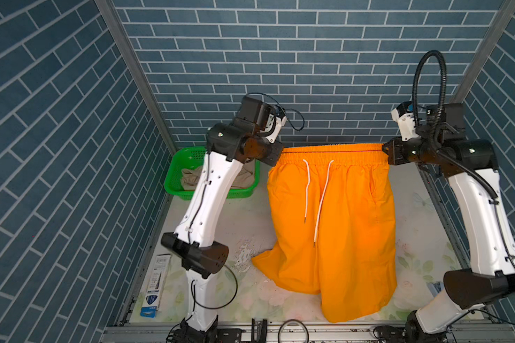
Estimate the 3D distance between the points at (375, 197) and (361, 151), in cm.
14.0
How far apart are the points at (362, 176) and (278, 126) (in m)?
0.289
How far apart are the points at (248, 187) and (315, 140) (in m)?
0.380
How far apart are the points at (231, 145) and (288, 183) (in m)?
0.297
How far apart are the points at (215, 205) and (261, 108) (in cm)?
23.3
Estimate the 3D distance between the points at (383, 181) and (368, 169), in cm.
5.3
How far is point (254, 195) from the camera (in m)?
1.115
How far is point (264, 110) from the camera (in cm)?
56.6
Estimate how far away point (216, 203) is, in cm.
50.9
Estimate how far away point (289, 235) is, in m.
0.768
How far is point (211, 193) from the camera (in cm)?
49.1
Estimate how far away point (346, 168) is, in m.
0.748
